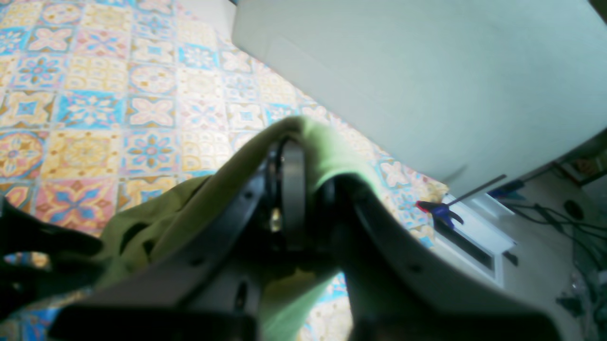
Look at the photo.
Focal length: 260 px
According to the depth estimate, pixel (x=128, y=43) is 21.0 inches from the camera.
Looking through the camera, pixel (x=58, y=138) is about 15.4 inches away.
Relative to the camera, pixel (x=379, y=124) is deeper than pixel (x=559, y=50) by 8.9 inches.
